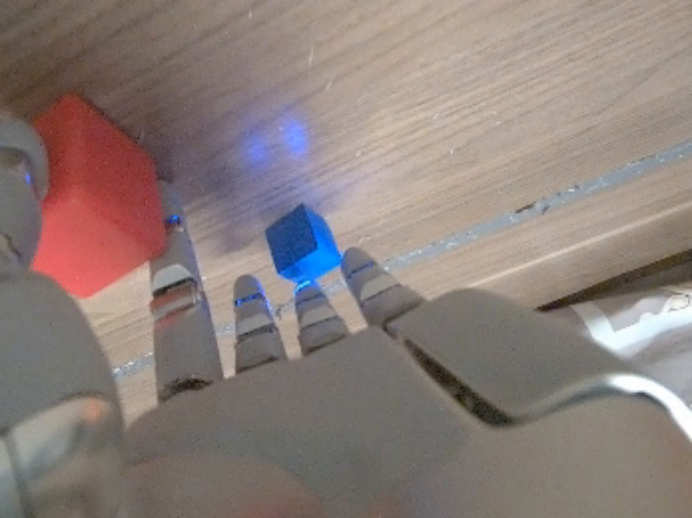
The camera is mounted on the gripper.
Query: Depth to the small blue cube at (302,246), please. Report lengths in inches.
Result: Approximately 8 inches.
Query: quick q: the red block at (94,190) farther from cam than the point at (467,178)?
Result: Nope.
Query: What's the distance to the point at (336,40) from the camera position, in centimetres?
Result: Estimated at 15 centimetres.
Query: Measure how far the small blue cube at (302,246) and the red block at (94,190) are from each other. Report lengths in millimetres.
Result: I get 110 millimetres.
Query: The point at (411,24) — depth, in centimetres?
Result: It's 16 centimetres away.
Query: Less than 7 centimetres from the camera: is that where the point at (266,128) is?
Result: Nope.
